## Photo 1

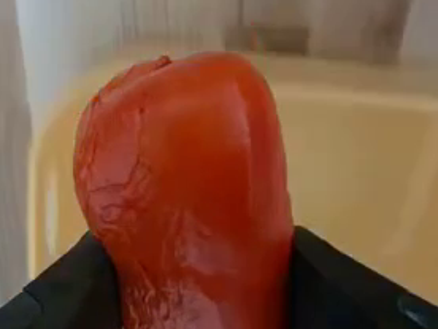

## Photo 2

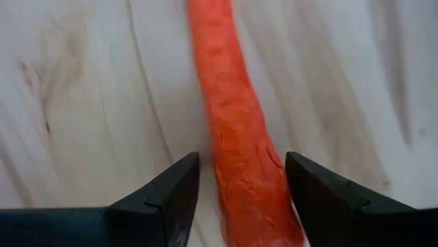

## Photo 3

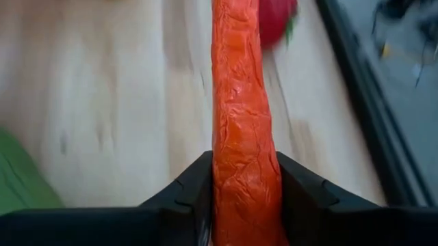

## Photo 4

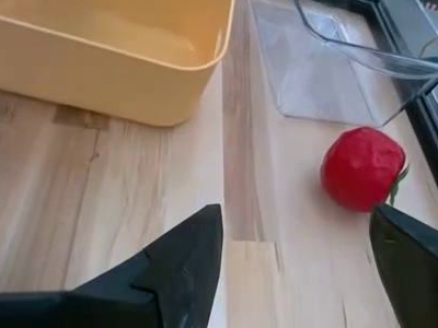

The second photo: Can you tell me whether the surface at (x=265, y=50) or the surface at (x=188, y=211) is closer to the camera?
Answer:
The surface at (x=188, y=211).
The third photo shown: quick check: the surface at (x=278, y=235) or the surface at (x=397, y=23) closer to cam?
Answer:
The surface at (x=278, y=235).
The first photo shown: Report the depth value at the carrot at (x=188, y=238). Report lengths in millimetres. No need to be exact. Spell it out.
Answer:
Eighty-two millimetres.
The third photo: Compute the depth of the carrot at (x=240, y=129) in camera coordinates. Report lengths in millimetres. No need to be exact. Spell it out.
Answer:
Eighty-five millimetres.
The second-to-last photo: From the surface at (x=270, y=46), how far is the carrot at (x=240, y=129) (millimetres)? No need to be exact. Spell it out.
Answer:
One hundred eighty-nine millimetres.
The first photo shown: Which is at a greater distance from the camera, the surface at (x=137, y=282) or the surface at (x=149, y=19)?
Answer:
The surface at (x=149, y=19).
